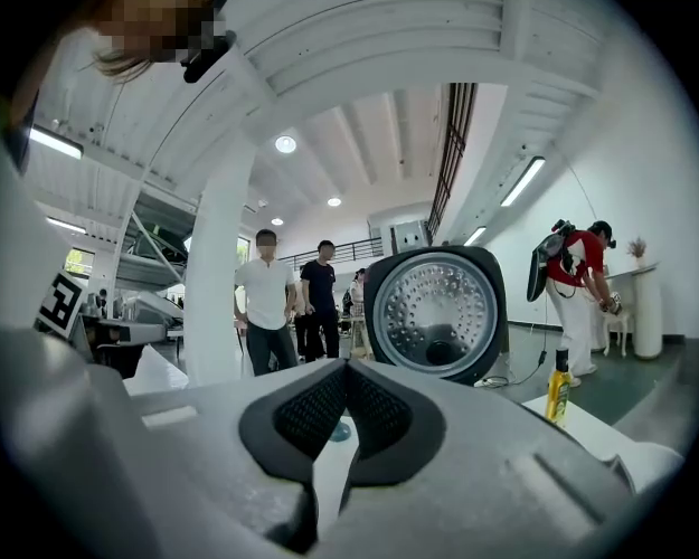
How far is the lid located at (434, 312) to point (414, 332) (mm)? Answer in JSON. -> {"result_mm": 53}
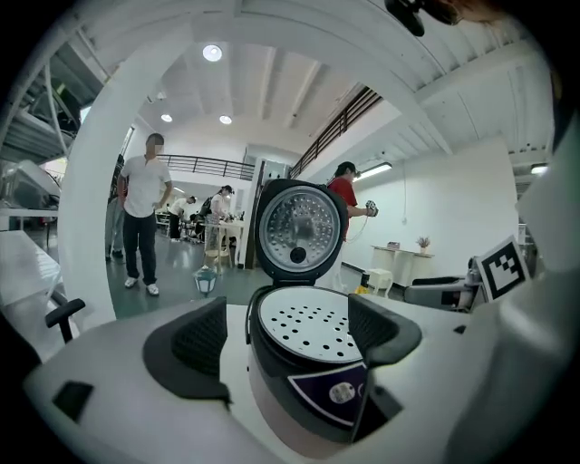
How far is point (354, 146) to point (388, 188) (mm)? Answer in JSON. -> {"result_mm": 1310}
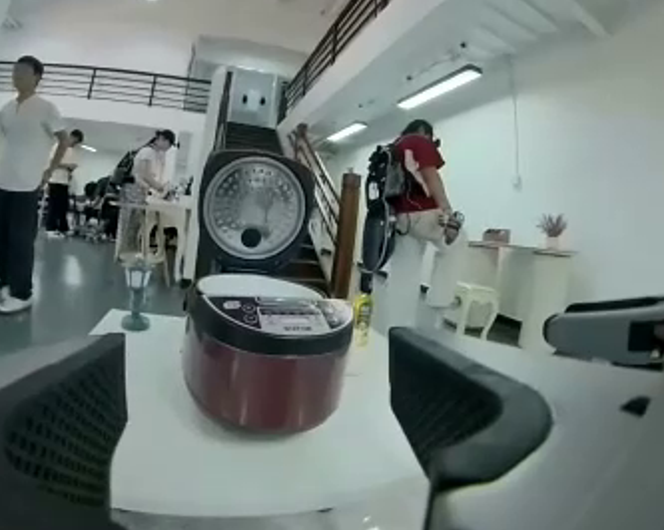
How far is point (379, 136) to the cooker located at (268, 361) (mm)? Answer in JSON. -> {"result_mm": 4462}
